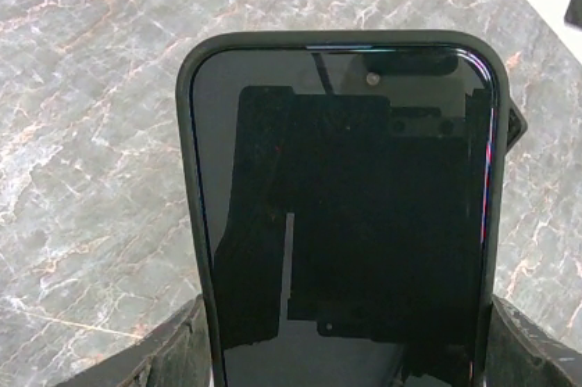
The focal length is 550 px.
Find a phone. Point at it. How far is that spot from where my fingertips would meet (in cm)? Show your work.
Where the fingertips would meet: at (354, 312), depth ≈ 14.9 cm
Phone: at (342, 158), depth ≈ 12.7 cm
Ahead = object depth - fingertip depth = 12.7 - 14.9 = -2.2 cm
Right of the fingertips ≈ -0.3 cm
Down from the fingertips ≈ -3.8 cm
Total distance = √(ahead² + right² + down²) = √((-2.2)² + (-0.3)² + (-3.8)²) = 4.4 cm
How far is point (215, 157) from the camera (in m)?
0.128
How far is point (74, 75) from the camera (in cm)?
41.3
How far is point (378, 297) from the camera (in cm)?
13.9
